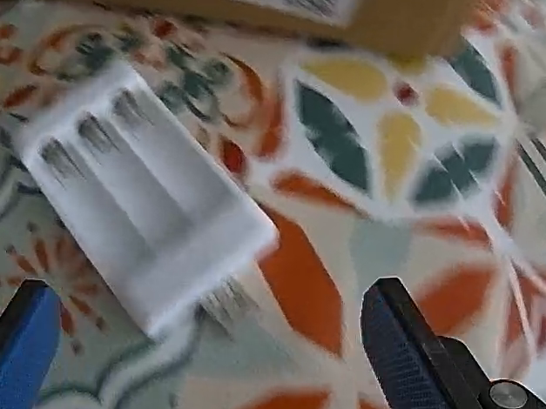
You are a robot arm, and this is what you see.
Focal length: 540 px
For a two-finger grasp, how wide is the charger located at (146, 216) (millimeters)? 47 millimeters
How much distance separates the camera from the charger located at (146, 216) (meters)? 0.156 meters
